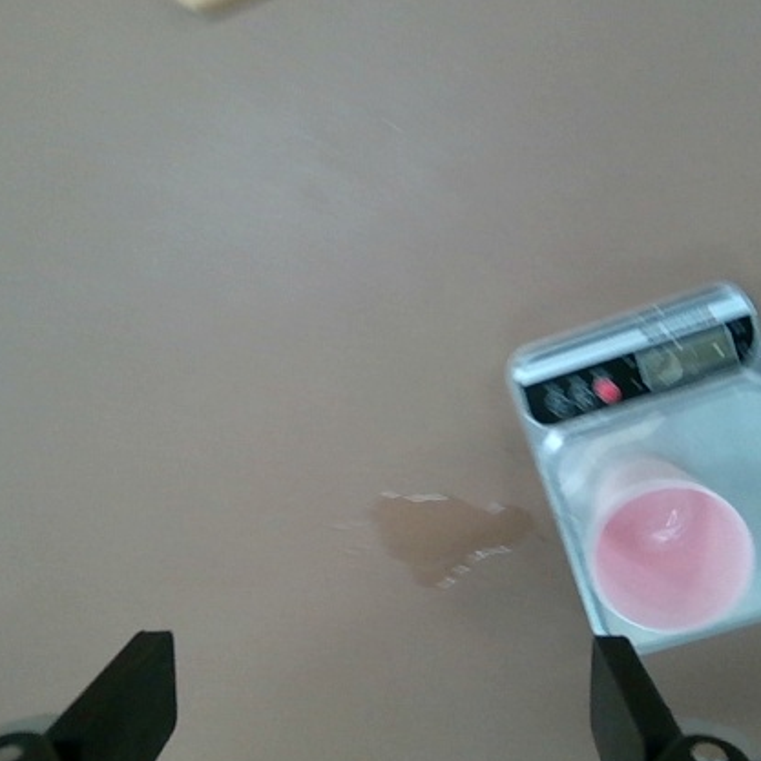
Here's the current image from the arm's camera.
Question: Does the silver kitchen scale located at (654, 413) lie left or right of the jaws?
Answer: right

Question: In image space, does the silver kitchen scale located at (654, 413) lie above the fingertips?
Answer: yes

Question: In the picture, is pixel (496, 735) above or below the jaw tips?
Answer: below

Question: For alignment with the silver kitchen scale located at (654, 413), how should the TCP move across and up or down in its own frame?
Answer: right: 14.0 centimeters; up: 2.3 centimeters

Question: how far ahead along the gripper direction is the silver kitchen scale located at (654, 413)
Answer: 25.1 centimeters

